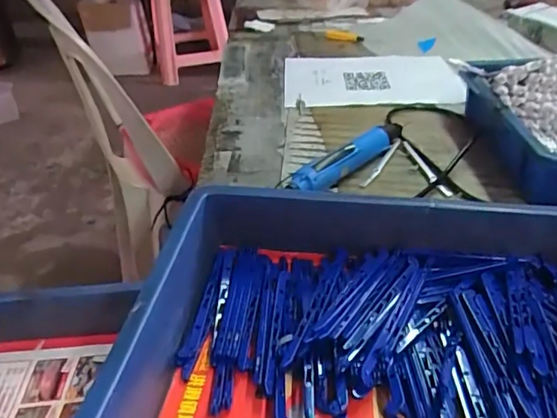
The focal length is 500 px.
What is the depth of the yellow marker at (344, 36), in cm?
100.7
